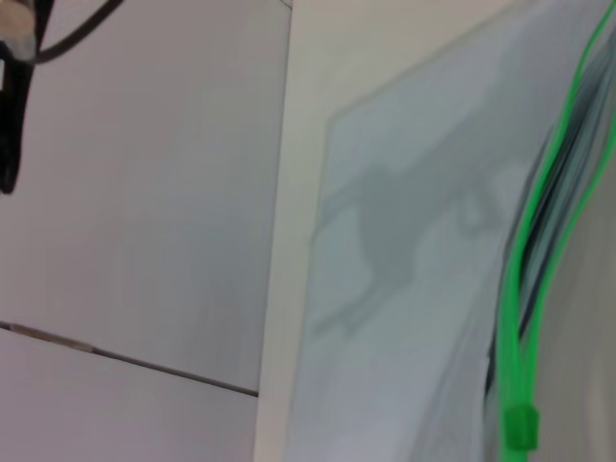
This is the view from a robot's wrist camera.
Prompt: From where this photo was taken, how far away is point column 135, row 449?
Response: 35.2 cm

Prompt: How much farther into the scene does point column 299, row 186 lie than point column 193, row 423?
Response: 10.1 cm

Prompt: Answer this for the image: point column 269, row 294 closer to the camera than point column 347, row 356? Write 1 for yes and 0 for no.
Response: 0

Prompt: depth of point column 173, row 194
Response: 43.3 cm

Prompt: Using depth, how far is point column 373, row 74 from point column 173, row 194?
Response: 17.9 cm

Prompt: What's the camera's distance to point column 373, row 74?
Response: 45.6 cm

